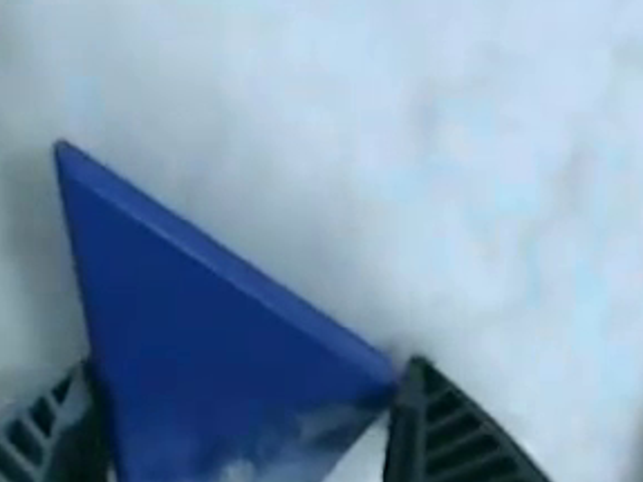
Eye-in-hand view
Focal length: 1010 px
Camera-to-surface at (x=424, y=77) range?
Answer:
11cm
Is the surface at (x=590, y=418) less than 10cm away from where the picture was taken? Return a boolean.
Answer:
false
For this image, determine the depth of the surface at (x=204, y=303).
Answer:
11cm
Estimate how far the surface at (x=310, y=368) lies from the surface at (x=296, y=445) in the physical scene.
Answer:
1cm
